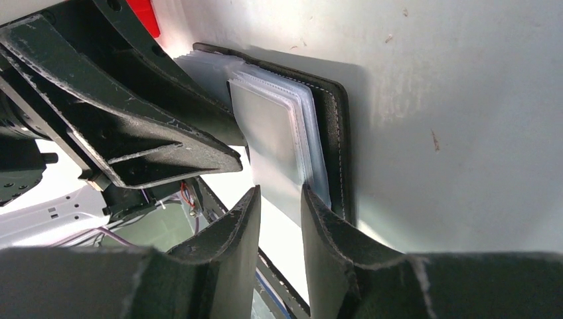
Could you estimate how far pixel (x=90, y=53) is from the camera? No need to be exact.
about 16 cm

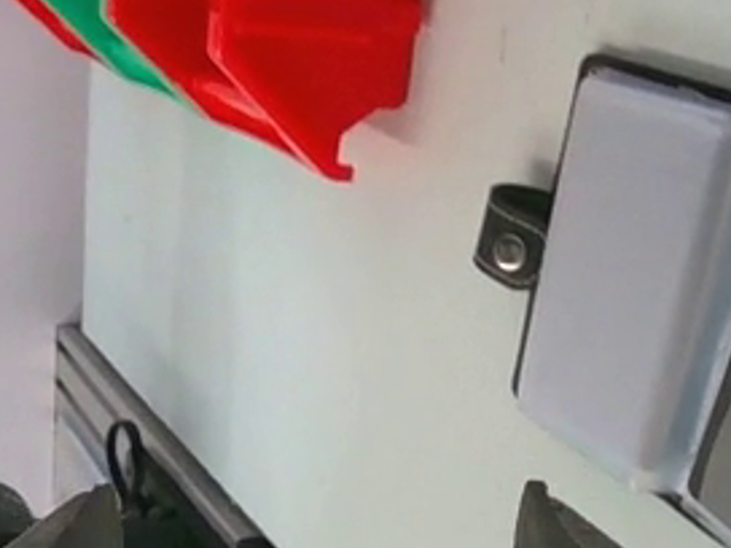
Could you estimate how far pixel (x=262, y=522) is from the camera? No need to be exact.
about 54 cm

